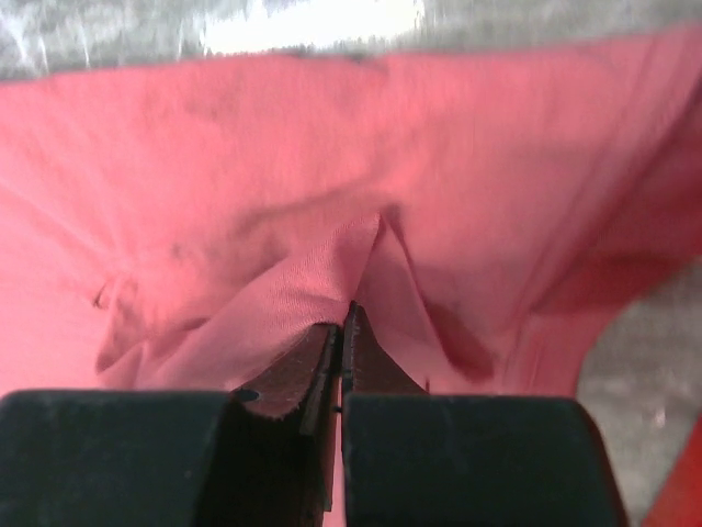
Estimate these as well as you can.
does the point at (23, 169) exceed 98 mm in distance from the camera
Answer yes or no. yes
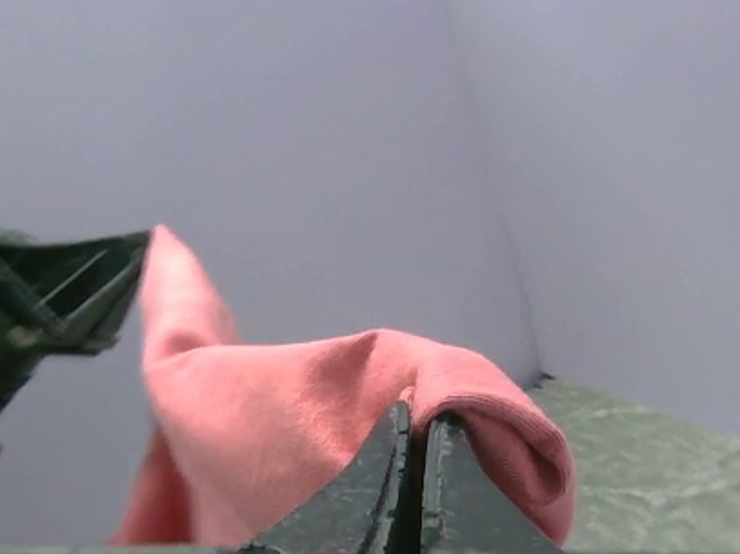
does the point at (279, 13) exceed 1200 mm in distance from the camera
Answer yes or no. no
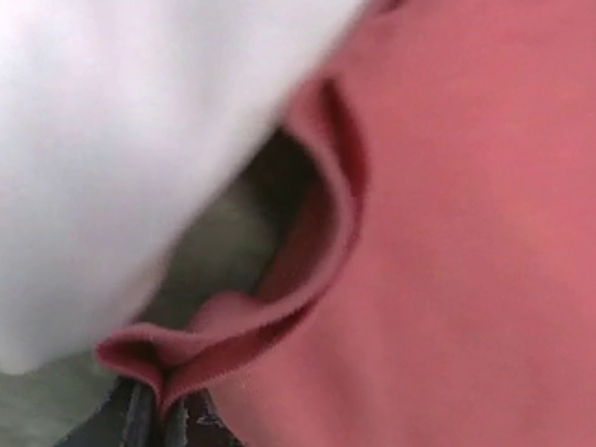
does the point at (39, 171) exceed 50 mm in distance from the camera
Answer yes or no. yes
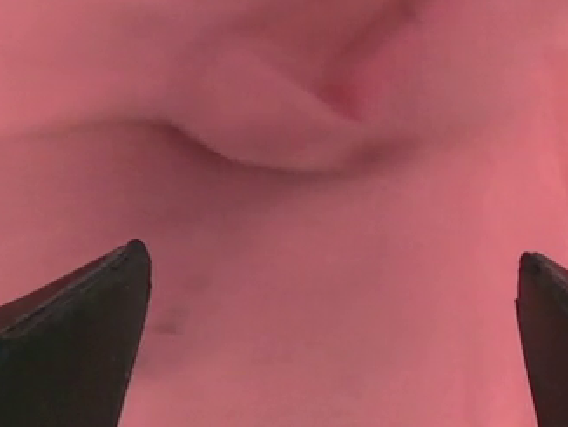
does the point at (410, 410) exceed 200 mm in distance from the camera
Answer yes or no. yes
